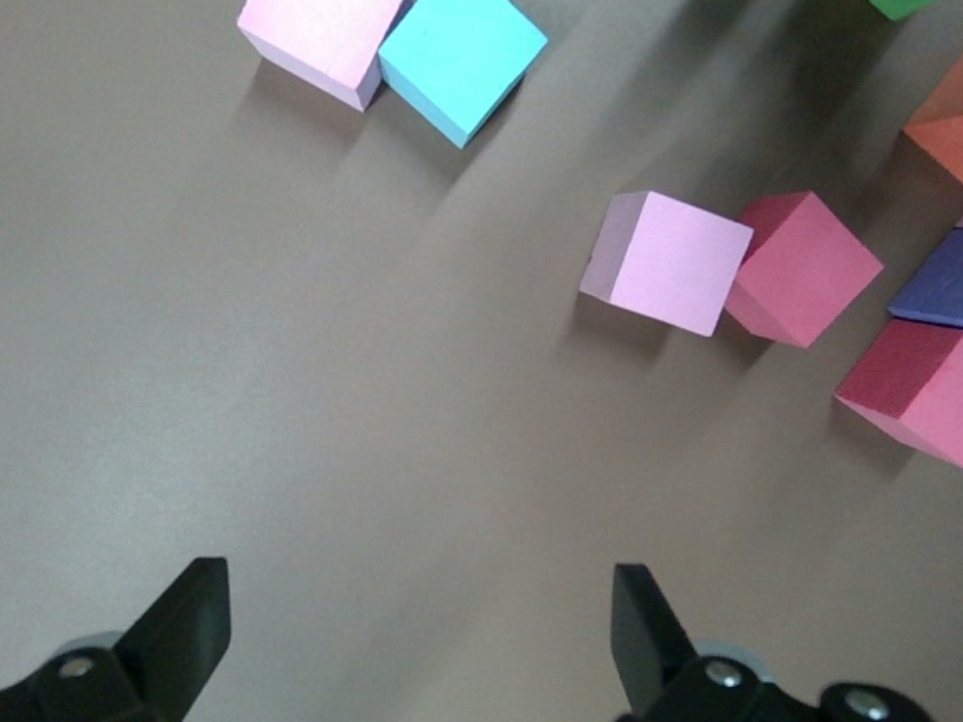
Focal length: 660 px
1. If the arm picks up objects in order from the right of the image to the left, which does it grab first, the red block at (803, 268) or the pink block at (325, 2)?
the red block
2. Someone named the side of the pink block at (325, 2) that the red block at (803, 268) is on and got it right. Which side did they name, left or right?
right
